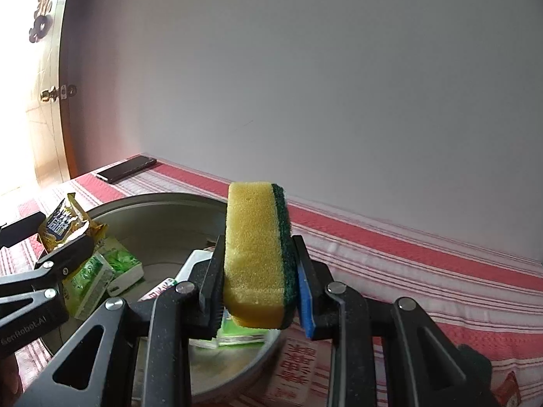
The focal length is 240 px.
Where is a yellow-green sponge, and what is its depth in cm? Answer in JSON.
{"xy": [260, 264], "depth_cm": 9.6}
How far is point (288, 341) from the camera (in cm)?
15.6
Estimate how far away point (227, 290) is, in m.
0.089
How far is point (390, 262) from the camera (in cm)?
26.6
